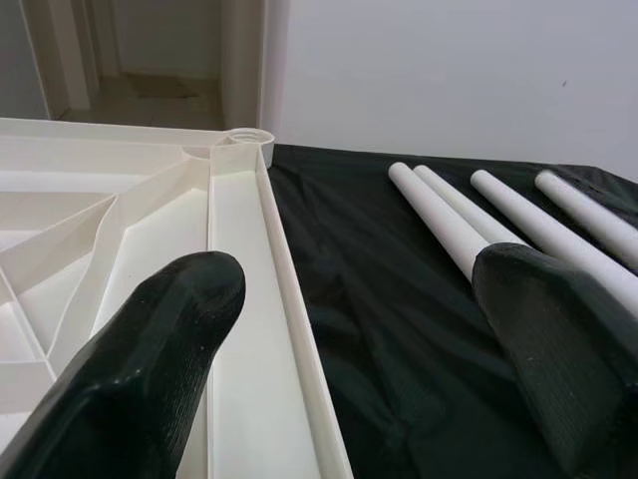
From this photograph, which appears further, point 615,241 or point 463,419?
point 615,241

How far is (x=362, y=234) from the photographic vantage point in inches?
13.69

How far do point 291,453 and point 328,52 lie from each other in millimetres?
535

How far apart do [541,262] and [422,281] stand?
0.736 feet

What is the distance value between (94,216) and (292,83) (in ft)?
1.33

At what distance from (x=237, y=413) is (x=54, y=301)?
0.12 m

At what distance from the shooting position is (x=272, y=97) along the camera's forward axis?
2.046 ft

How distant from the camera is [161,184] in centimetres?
31.1

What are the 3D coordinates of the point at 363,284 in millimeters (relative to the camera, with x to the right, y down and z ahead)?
(28, 33, 289)

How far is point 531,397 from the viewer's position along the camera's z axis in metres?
0.08

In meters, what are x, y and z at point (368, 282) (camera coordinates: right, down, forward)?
(0.032, 0.032, 0.292)

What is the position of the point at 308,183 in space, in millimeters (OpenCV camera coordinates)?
(-16, -57, 410)

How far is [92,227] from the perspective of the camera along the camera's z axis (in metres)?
0.25

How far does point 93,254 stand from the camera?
0.23 m

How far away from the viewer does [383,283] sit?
294 millimetres

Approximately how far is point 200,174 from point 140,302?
0.29m

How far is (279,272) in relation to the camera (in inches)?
10.41

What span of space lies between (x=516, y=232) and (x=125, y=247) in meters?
0.36

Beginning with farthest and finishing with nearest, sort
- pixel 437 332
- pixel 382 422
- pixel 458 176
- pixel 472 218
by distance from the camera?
1. pixel 458 176
2. pixel 472 218
3. pixel 437 332
4. pixel 382 422

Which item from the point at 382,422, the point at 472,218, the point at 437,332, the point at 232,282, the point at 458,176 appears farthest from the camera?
the point at 458,176

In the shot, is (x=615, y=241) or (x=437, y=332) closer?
(x=437, y=332)

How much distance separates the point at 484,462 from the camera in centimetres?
18.7

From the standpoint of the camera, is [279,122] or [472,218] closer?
[472,218]
